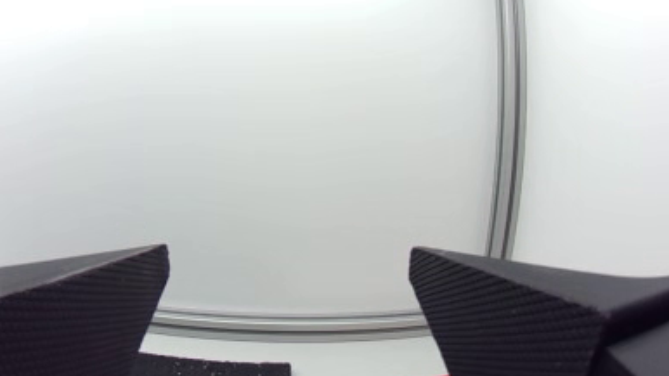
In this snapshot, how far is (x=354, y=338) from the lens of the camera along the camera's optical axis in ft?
2.17

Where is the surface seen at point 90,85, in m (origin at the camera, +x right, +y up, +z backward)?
(-0.416, 0.171, -0.567)

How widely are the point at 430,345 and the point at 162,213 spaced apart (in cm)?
51.8

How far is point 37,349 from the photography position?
45 mm

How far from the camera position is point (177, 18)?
0.56 m

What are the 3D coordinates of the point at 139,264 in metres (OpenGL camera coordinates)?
(-0.045, -0.019, -0.084)

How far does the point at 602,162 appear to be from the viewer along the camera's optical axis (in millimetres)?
430

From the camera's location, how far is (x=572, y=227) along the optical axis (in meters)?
0.49

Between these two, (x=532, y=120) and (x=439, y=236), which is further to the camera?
(x=439, y=236)

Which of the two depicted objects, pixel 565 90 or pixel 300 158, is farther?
pixel 300 158

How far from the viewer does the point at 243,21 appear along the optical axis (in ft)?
1.90

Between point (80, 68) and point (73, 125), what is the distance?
103mm

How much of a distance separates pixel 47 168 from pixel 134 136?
0.20 meters

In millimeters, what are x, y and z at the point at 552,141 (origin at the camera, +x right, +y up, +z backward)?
(340, 65, -543)

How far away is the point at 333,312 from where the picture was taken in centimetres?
68.6

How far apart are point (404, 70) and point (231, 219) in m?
0.38

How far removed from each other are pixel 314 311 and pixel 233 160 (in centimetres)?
30.5

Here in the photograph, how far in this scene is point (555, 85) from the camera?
52.1 cm

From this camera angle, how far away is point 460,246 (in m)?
0.70

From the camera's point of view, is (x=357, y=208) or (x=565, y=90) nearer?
(x=565, y=90)

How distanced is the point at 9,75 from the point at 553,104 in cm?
95.8
